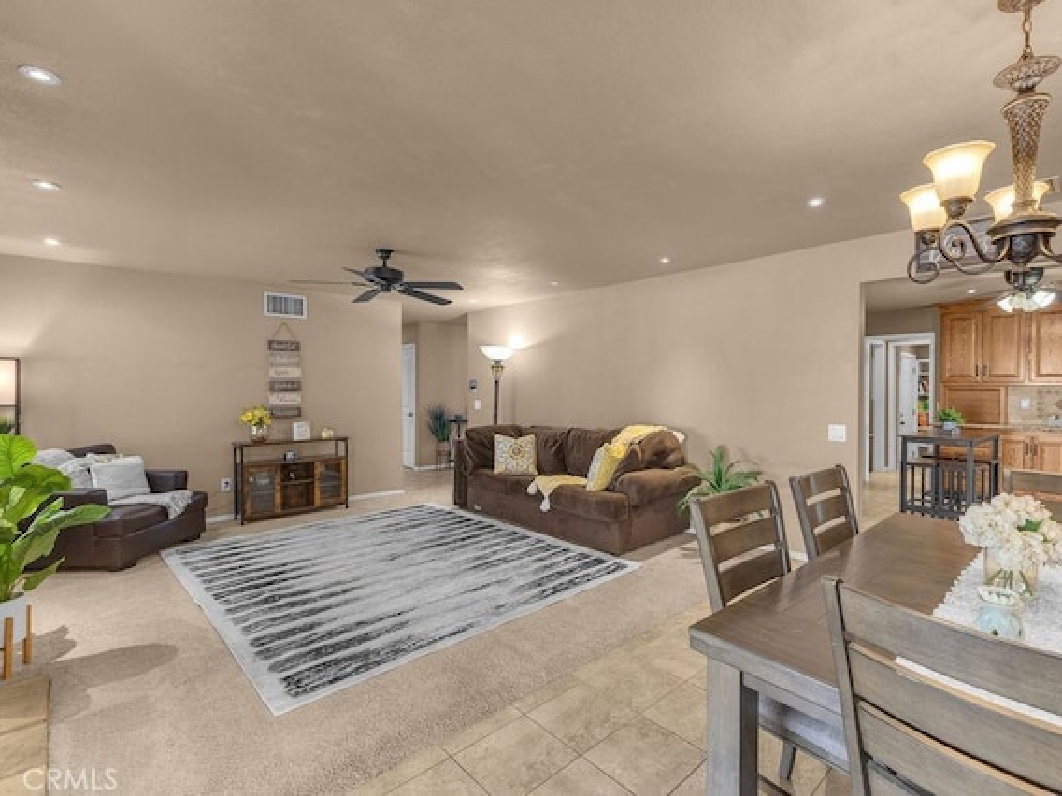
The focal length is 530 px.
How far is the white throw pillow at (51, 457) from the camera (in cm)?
434.8
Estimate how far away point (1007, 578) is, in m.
1.423
